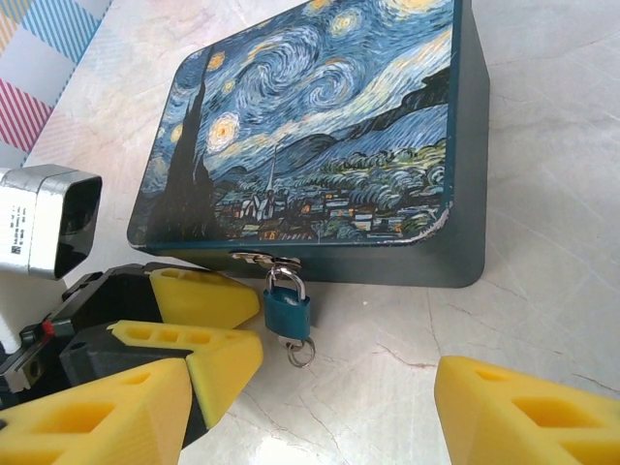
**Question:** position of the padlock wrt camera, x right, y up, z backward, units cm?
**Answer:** (-0.9, -3.5, -18.7)

